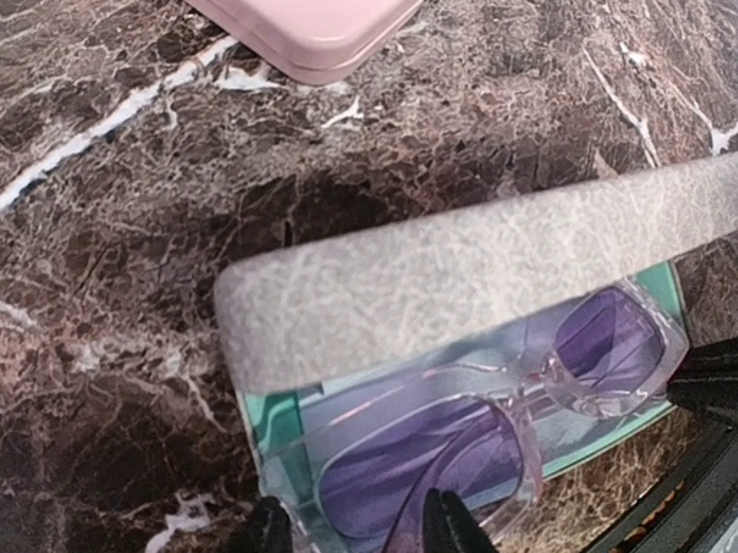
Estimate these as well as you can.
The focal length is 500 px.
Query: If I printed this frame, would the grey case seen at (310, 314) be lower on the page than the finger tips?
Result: No.
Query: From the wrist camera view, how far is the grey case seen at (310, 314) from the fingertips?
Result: Approx. 5.8 cm.
